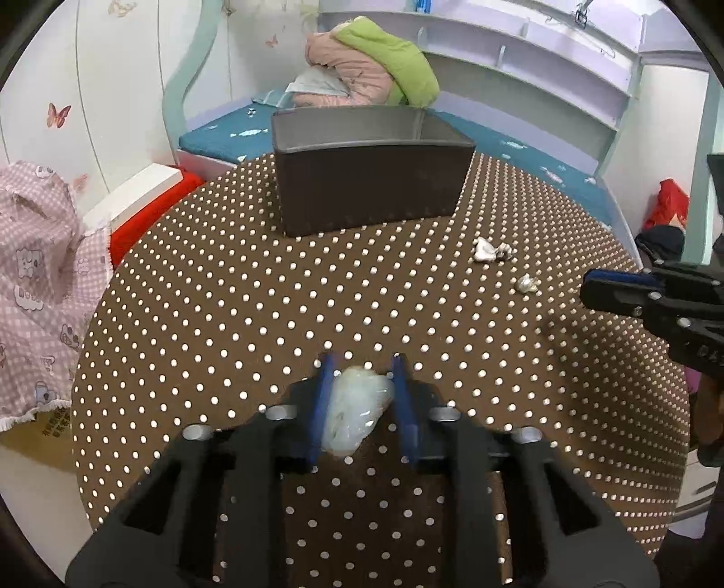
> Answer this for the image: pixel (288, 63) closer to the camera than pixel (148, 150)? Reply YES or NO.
NO
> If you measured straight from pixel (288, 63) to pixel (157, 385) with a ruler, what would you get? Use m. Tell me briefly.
Estimated: 1.895m.
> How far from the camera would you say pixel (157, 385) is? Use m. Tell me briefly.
It's roughly 0.117m from the lens.
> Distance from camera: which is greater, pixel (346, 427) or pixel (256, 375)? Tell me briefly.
Farther: pixel (256, 375)
